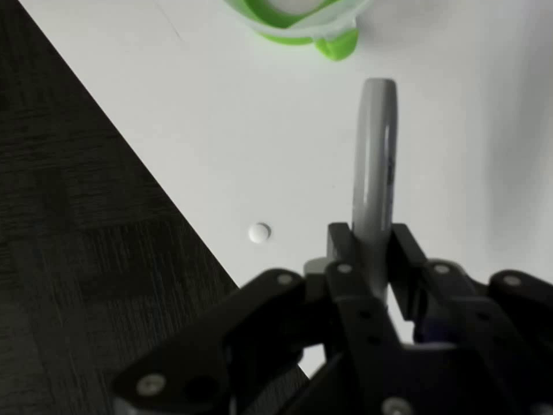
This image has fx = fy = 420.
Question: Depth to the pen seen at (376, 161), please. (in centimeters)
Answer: 15.0 centimeters

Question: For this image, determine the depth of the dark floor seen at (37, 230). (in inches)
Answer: 36.9 inches

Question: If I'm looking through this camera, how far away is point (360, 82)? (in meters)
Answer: 0.251 meters

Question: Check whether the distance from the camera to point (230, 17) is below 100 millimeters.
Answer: Nope

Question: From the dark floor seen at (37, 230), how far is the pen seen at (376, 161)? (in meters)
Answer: 0.964 meters

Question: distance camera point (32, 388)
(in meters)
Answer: 1.023 meters

